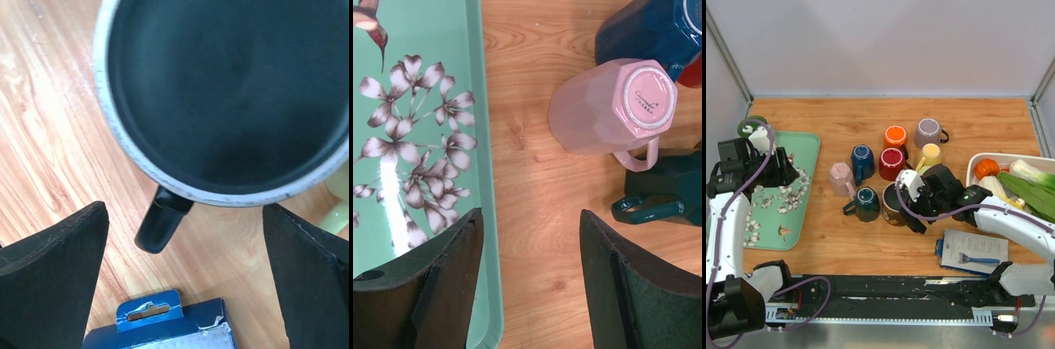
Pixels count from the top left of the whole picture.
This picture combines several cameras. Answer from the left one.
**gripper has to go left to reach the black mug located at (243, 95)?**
Nope.

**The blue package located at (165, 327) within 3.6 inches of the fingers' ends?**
Nope.

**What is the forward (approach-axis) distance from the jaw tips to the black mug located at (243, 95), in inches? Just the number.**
0.4

